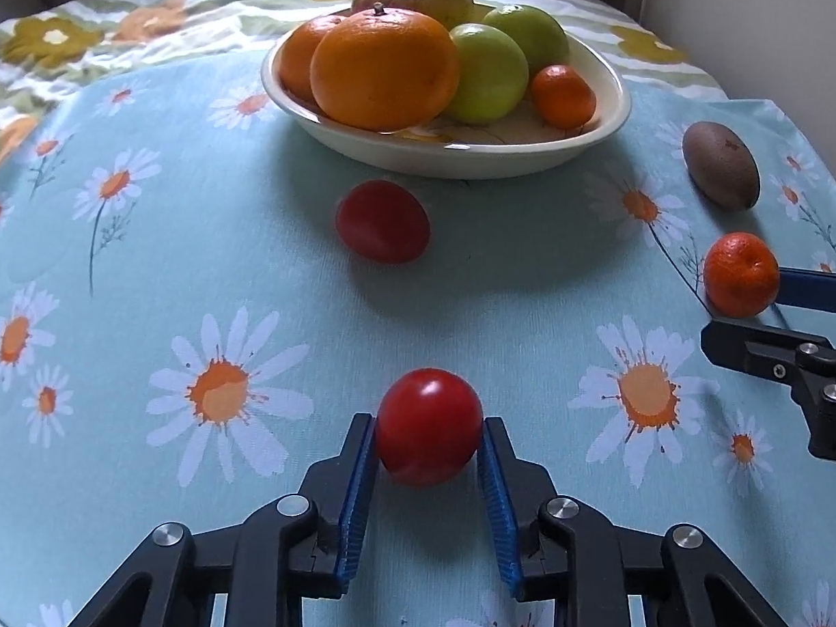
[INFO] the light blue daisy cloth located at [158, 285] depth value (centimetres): 15.0
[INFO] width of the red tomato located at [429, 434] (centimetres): 2.8
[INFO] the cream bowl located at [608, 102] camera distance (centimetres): 19.3
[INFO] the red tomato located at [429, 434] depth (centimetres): 10.2
